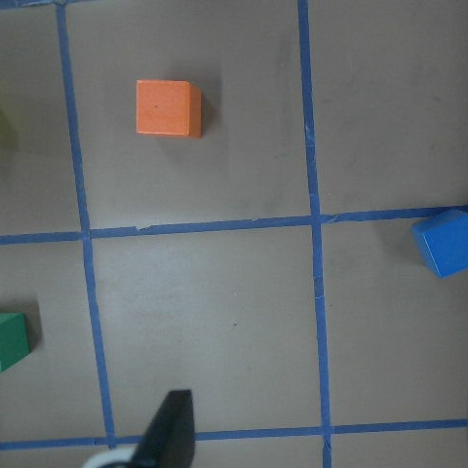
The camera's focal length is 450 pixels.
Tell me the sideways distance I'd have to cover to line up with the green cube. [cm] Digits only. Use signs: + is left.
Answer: +31.0
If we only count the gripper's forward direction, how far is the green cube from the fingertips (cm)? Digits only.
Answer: 29.3
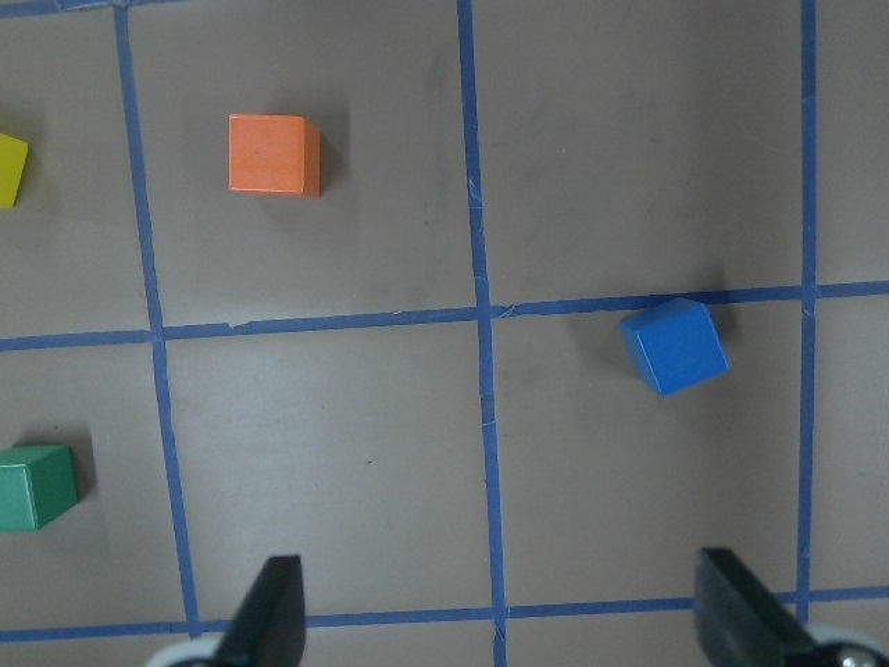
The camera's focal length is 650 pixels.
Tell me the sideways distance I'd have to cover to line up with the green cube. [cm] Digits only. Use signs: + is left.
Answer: +30.4
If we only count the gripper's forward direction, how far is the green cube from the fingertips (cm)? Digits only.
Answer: 28.9
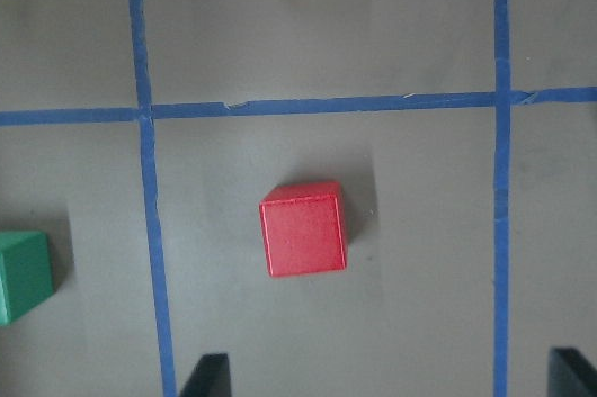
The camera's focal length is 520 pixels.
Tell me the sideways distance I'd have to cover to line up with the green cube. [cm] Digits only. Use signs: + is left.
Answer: +22.8
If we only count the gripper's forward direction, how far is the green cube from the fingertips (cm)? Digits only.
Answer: 18.0
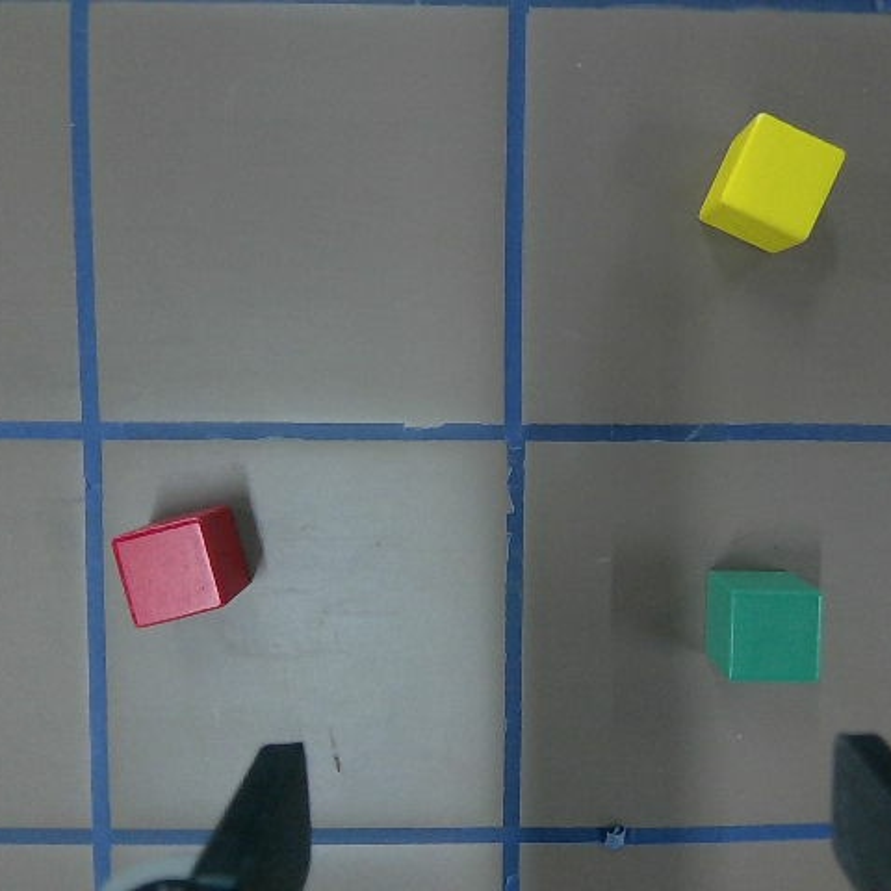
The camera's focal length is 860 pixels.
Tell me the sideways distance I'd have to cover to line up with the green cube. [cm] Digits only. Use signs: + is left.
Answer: -12.4
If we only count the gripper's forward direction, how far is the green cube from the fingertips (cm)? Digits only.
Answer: 28.8
